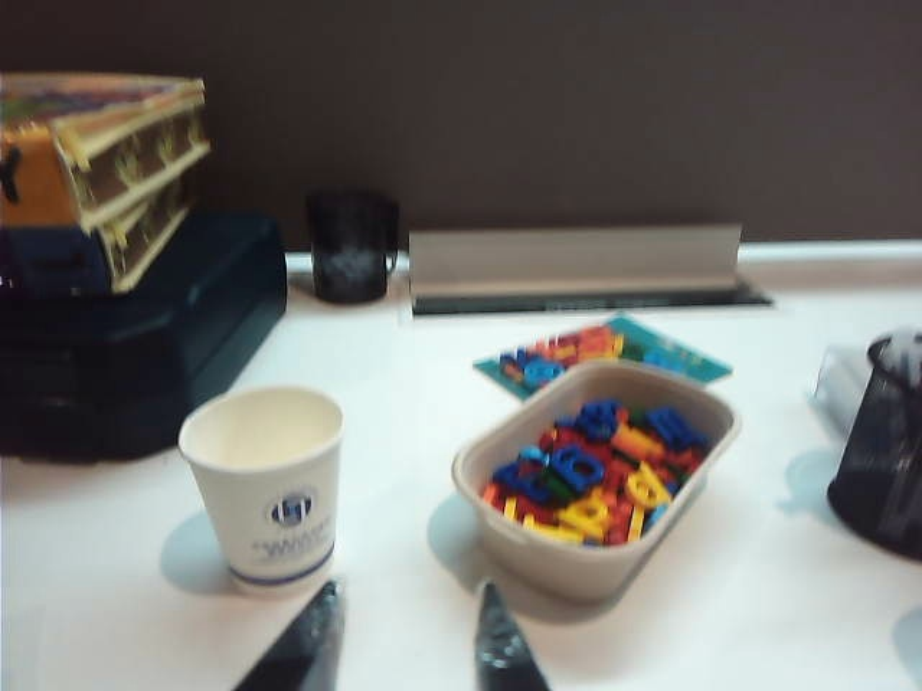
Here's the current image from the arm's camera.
Checking the container located at <882, 445> against the paper cup located at <268, 488>, the one with less depth is the paper cup.
In reality, the paper cup located at <268, 488> is 62 mm wide.
Lengthwise, the paper cup located at <268, 488> comes in at around 97 mm.
